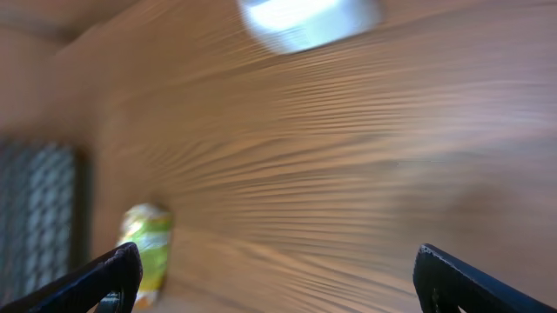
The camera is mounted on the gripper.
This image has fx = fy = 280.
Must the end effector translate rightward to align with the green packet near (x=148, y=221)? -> nope
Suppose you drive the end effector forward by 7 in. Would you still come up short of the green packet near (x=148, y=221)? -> yep
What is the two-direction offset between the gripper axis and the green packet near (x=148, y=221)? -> left 7.0 in; down 6.8 in
